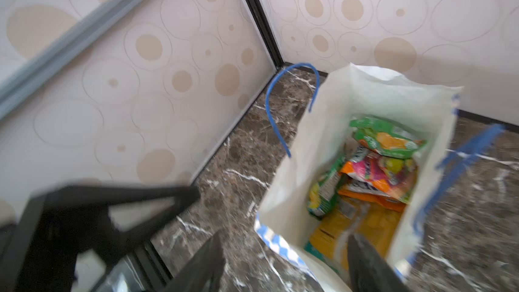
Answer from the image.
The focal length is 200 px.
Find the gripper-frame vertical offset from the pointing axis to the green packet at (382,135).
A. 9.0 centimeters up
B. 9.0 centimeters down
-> B
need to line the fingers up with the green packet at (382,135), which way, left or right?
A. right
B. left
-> A
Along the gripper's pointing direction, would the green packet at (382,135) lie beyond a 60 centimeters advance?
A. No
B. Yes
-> A
